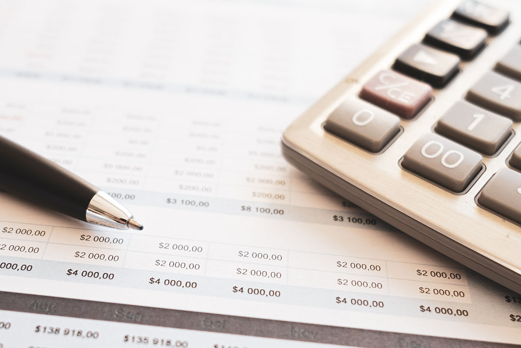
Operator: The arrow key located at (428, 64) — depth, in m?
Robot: Around 0.114 metres.
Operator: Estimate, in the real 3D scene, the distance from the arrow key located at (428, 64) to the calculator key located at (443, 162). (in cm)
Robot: Around 2.6 centimetres.
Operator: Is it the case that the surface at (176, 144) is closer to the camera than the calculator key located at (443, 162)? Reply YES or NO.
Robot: NO.
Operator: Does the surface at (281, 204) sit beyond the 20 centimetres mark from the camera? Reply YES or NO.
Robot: NO.
